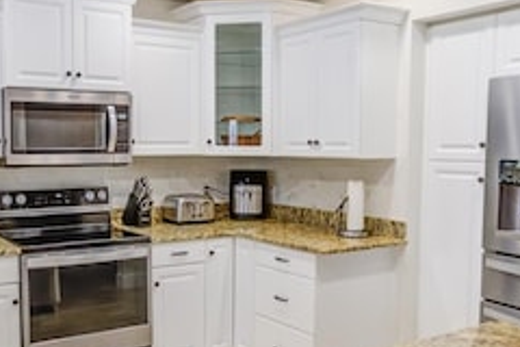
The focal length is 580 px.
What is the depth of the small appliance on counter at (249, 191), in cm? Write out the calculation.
Edge pixels: (249, 169), (249, 219)
Real size ≈ 36.1 cm
Apparent size = 219 − 169 = 50 px
Depth = focal length × real size / apparent size = 580 × 36.1 / 50 = 418.8 cm
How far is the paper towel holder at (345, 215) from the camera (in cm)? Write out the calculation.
Edge pixels: (347, 196), (347, 238)
Real size ≈ 25.3 cm
Apparent size = 238 − 196 = 42 px
Depth = focal length × real size / apparent size = 580 × 25.3 / 42 = 349.4 cm
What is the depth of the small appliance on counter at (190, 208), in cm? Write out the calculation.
Edge pixels: (160, 210), (215, 207)
Real size ≈ 36.9 cm
Apparent size = √((215 − 160)² + (210 − 207)²) = 55 px
Depth = focal length × real size / apparent size = 580 × 36.9 / 55 = 389.1 cm
